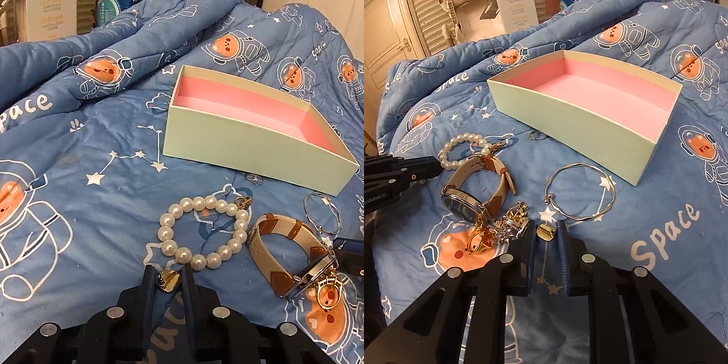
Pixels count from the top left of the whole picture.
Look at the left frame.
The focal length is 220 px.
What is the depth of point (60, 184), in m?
0.139
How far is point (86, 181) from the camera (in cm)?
14.7
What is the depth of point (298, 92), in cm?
31.4
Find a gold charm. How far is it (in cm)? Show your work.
Location: (170, 281)
Edges: (168, 269), (168, 293)
Span in the image = 293 - 269 = 24 px
Actual span ≈ 1.3 cm
Depth = focal length × actual span / span in the image = 220 × 1.3 / 24 = 11.9 cm
